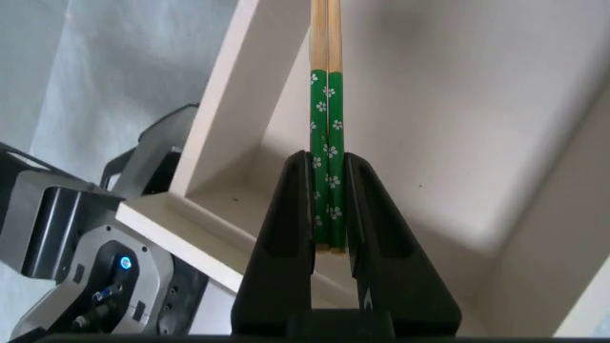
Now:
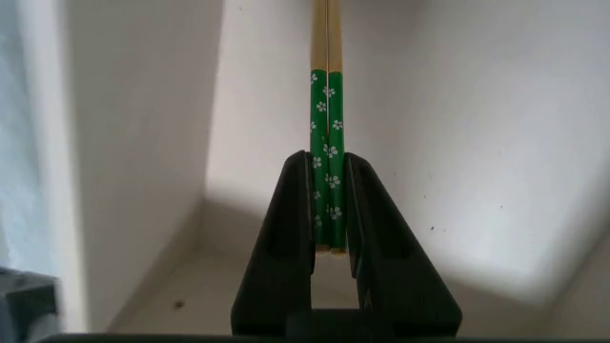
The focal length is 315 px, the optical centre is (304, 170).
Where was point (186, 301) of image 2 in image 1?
[239, 199]
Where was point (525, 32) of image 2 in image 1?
[488, 59]
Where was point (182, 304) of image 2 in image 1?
[237, 199]
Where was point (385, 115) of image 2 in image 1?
[400, 98]
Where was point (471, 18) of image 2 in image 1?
[459, 46]
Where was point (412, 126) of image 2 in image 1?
[416, 107]
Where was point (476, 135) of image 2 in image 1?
[455, 119]
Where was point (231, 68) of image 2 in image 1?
[306, 54]
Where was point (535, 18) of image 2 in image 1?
[494, 52]
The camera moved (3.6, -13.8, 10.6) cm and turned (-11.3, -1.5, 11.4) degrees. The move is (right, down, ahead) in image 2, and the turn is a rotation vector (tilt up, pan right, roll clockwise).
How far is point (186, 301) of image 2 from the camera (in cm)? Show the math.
Same point in image 1: (239, 199)
Lens distortion: small
Without the rotation = (239, 199) rotated by (11.3, 1.5, -11.4) degrees = (248, 149)
Disparity in y = 149 - 301 = -152 px
Pixels from centre = 149 - 170 = -21 px
Depth = (focal length · move down - pixels from centre · move ahead) / disparity = (315 · (-13.8) - (-21) · 10.6) / (-152) = (-4347 - (-222.6)) / (-152) = -4124.4 / (-152) = 27.1 cm
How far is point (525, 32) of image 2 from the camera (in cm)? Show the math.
Same point in image 1: (488, 59)
Lens distortion: small
Without the rotation = (488, 59) rotated by (11.3, 1.5, -11.4) degrees = (485, -61)
Disparity in y = -61 - 32 = -93 px
Pixels from centre = -61 - 170 = -231 px
Depth = (focal length · move down - pixels from centre · move ahead) / disparity = (315 · (-13.8) - (-231) · 10.6) / (-93) = (-4347 - (-2448.6)) / (-93) = -1898.4 / (-93) = 20.4 cm
